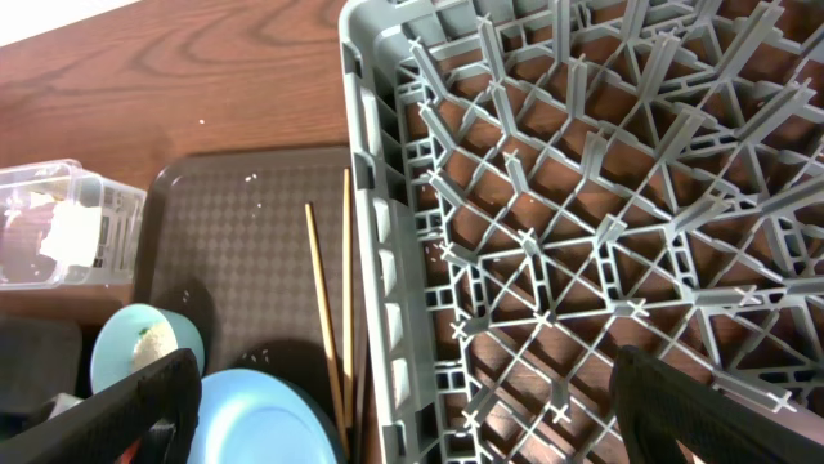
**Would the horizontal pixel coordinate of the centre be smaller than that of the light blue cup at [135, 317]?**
no

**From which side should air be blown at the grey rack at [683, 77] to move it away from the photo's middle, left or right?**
left

